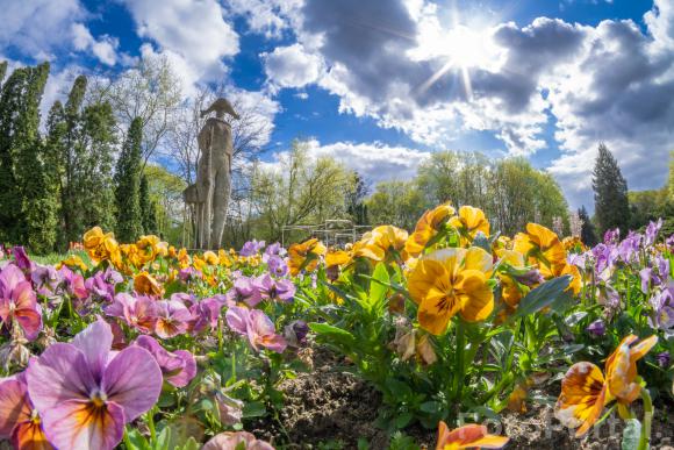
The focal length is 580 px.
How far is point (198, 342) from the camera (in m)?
0.402
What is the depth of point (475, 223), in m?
0.384
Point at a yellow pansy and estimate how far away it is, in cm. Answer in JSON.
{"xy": [599, 387], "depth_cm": 29.8}
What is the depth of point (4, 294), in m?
0.338
